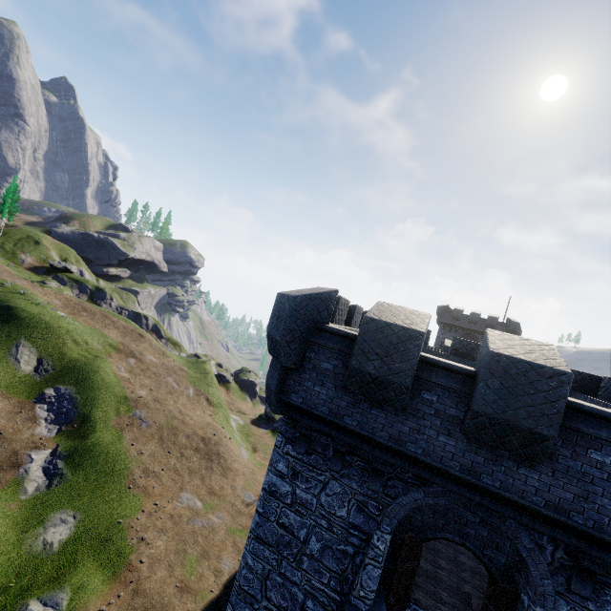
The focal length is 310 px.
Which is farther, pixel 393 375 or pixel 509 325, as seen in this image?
pixel 509 325

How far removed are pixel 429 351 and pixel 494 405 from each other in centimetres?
1057

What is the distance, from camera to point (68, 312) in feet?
134

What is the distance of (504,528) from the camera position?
20.7 feet

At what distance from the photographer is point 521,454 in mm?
5773

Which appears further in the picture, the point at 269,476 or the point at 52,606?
the point at 52,606

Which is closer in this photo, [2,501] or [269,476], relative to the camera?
[269,476]

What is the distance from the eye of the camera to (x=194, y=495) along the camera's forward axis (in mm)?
24266

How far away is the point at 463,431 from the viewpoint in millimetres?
6199

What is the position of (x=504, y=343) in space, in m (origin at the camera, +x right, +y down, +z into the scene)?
(4.15, 0.79, 6.37)

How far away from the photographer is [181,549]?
1933 centimetres

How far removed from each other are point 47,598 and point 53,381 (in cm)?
1970

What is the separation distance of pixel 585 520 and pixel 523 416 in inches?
84.4

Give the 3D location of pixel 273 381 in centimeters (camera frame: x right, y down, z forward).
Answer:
(-85, 202, 813)

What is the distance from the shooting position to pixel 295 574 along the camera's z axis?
7.87 metres

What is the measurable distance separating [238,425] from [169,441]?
52.1ft

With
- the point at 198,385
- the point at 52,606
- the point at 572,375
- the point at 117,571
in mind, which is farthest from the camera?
the point at 198,385

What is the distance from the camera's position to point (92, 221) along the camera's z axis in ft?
248

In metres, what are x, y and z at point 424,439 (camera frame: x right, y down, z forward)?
(2.60, 2.93, 6.68)

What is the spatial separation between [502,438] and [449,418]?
3.26 ft

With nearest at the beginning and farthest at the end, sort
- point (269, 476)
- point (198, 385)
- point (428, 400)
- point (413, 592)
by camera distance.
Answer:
point (428, 400) → point (269, 476) → point (413, 592) → point (198, 385)

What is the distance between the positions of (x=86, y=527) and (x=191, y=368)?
24.2 m

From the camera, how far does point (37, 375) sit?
96.6 ft
